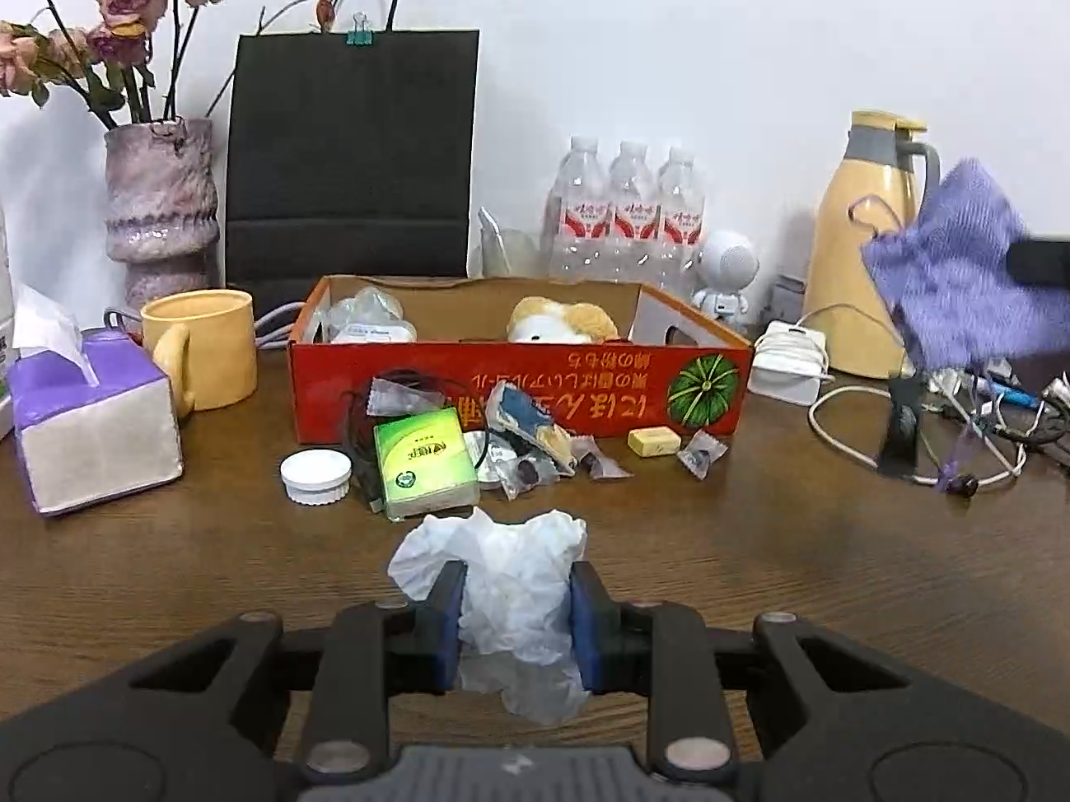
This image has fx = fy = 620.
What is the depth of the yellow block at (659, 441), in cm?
43.6
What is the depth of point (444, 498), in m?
0.317
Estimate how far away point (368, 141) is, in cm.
54.4
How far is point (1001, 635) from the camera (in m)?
0.241
